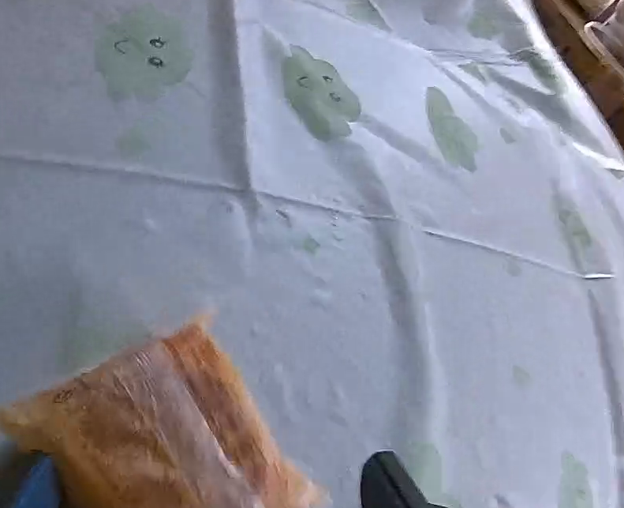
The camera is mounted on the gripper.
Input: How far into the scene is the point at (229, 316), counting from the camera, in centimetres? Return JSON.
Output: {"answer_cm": 16.5}
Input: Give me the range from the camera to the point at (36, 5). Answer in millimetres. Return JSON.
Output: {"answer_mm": 188}
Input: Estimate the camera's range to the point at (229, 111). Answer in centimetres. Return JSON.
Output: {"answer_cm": 21.1}
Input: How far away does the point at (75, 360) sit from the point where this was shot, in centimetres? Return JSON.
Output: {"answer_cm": 13.1}
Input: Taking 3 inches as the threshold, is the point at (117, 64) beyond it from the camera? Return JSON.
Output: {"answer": true}
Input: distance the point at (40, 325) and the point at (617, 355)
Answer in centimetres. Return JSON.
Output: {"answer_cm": 35.7}
